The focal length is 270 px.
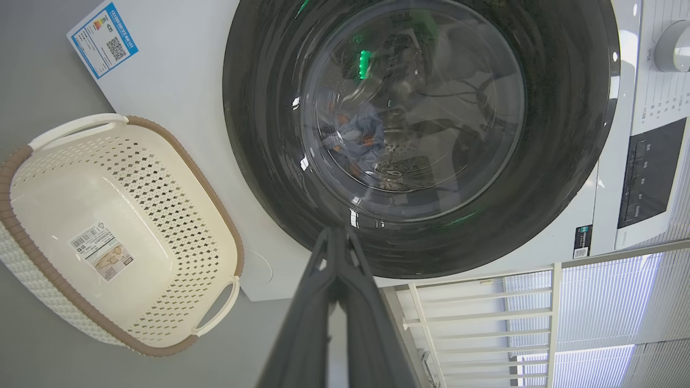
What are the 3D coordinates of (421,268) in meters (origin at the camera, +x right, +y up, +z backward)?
(0.119, -0.121, -0.399)

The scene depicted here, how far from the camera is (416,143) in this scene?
0.372 m

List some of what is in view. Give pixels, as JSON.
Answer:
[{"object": "white railing", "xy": [474, 301]}]

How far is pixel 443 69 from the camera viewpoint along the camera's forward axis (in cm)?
32.3

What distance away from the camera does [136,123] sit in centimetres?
33.9

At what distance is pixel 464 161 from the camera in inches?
14.33

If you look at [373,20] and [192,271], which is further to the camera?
[192,271]

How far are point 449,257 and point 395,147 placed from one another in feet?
0.589

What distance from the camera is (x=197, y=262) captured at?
461 mm

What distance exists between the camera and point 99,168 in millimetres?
388

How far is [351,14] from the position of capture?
0.303 metres

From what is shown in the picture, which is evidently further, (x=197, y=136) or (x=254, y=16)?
(x=197, y=136)

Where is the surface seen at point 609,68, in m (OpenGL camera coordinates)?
(0.254, 0.115, -0.235)

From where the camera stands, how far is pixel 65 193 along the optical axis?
0.350m

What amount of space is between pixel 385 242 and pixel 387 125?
17.7 cm

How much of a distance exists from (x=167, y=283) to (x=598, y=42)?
658mm

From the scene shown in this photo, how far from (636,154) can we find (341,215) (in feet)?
1.266
